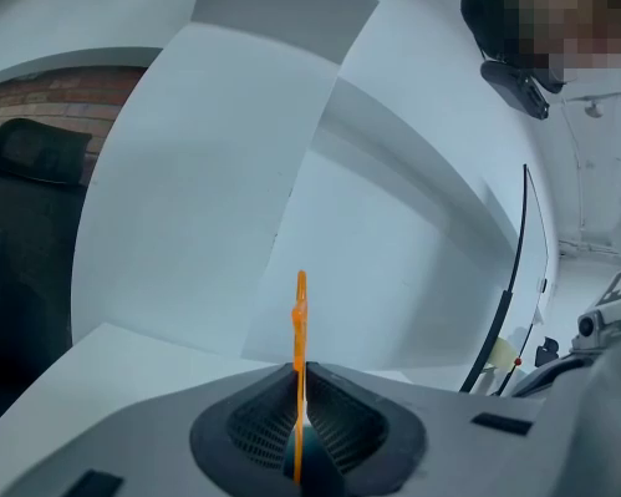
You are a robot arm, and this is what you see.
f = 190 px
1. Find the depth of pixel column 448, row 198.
74.4 cm
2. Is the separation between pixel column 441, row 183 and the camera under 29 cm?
no
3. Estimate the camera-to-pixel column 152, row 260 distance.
27.3 cm
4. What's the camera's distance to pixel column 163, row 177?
27.6 cm
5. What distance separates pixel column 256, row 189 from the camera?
33.0 cm
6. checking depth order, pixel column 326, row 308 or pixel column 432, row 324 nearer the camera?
pixel column 326, row 308
